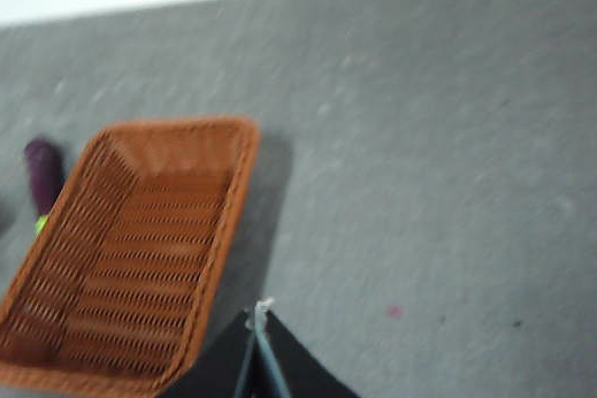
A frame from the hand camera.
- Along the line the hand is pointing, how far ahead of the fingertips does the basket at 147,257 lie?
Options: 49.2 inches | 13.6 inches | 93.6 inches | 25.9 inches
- 13.6 inches
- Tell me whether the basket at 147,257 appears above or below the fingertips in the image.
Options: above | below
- above
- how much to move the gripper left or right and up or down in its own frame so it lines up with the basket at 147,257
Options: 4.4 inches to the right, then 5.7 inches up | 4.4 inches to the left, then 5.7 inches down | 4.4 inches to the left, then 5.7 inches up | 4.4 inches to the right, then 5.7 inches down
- 4.4 inches to the left, then 5.7 inches down
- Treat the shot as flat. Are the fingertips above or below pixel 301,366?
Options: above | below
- above
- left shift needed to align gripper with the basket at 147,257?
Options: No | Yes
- Yes
